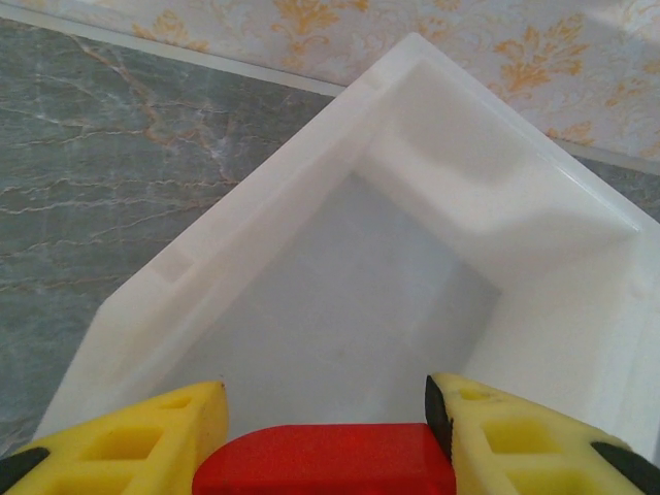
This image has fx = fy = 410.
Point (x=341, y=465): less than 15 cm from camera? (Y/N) Y
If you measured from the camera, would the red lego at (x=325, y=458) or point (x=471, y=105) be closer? The red lego at (x=325, y=458)
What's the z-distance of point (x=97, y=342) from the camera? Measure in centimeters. 8.9 cm
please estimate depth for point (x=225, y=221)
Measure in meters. 0.106 m
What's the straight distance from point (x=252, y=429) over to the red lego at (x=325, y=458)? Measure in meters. 0.090 m
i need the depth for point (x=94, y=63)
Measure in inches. 7.8 in
